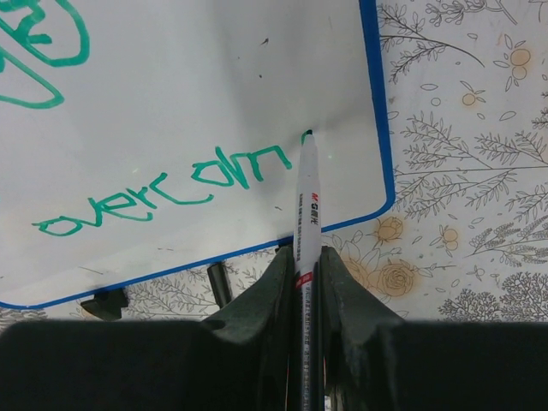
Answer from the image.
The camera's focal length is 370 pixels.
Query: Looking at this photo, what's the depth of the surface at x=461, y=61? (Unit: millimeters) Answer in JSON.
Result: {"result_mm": 243}
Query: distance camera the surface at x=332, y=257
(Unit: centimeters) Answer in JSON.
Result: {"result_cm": 12.9}
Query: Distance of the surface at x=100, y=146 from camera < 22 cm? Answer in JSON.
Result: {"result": true}
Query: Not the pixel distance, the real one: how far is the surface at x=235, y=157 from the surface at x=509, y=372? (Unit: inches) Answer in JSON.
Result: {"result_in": 6.5}
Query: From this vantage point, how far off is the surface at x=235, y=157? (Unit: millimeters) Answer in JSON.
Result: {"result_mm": 187}
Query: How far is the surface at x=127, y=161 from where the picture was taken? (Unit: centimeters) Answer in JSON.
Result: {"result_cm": 18.2}
